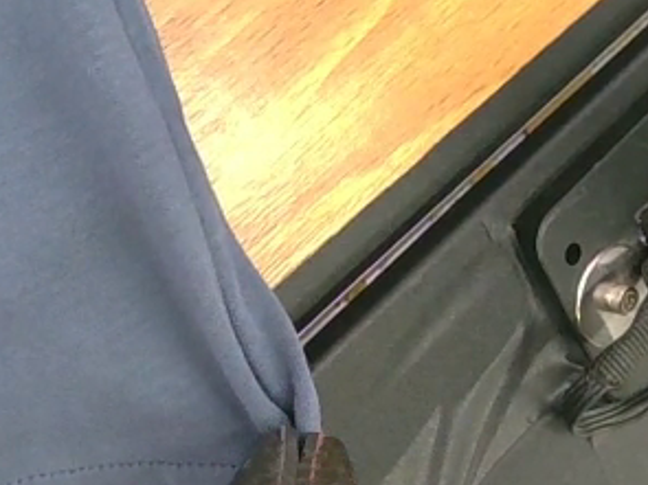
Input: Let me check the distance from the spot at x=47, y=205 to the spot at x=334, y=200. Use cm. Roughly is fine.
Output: 7 centimeters.
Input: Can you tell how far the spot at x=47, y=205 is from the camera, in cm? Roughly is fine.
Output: 17 centimeters.
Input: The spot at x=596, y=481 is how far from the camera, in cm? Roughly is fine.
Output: 26 centimeters.
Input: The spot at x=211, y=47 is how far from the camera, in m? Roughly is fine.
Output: 0.19 meters.
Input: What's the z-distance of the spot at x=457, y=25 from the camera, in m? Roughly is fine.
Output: 0.22 meters.
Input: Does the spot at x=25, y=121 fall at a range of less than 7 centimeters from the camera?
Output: No.
